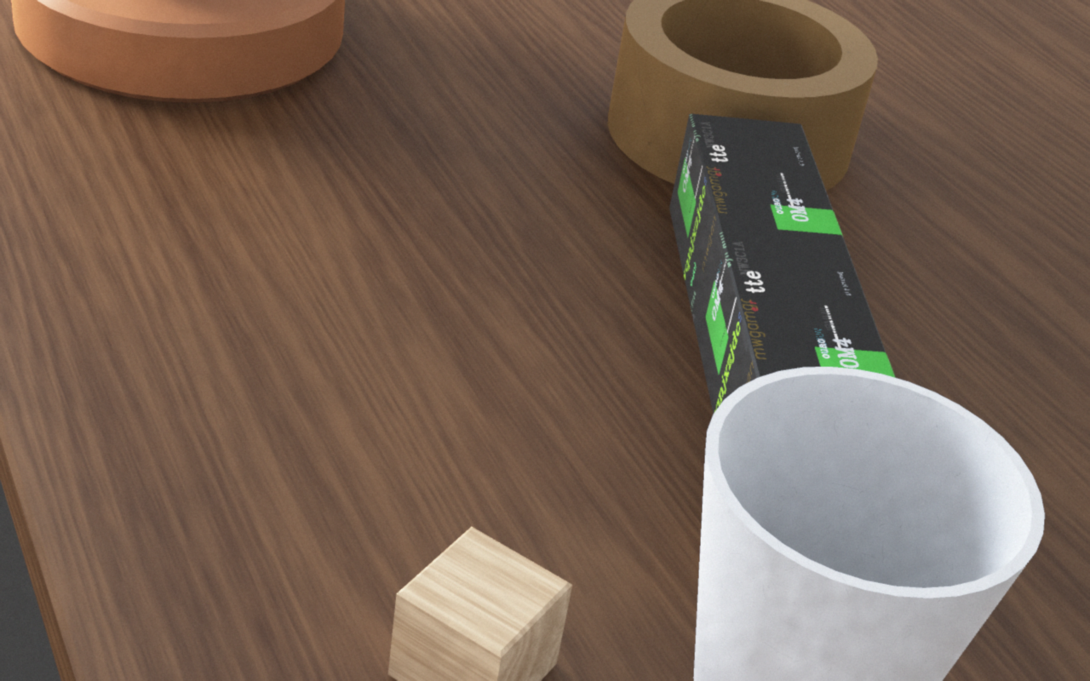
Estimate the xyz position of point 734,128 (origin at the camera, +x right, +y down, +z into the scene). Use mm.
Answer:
(71, -80, 579)

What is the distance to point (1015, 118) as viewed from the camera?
71.7 centimetres

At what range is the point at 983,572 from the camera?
1.256 ft

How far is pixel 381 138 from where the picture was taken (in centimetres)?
62.5

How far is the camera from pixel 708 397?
0.516 m

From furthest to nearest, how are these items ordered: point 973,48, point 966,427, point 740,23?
point 973,48
point 740,23
point 966,427

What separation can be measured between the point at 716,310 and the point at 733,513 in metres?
0.171

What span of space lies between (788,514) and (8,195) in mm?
311

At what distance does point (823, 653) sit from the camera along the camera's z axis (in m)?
0.357

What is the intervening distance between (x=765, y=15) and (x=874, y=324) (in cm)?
23.0

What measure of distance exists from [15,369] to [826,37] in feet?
1.183

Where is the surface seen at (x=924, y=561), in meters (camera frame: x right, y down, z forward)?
(0.101, 0.059, 0.409)

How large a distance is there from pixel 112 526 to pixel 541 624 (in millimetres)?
130

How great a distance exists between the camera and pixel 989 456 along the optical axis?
38.8cm

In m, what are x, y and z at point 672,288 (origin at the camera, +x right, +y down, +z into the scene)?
(0.047, -0.019, 0.566)

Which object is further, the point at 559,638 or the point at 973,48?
the point at 973,48

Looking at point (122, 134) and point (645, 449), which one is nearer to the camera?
point (645, 449)

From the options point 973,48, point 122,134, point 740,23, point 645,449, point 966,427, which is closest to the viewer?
point 966,427

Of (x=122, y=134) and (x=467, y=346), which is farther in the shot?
(x=122, y=134)

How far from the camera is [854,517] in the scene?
419mm

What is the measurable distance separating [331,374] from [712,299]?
0.130m

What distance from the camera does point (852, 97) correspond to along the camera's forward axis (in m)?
0.614

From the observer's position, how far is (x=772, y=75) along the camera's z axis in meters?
0.683
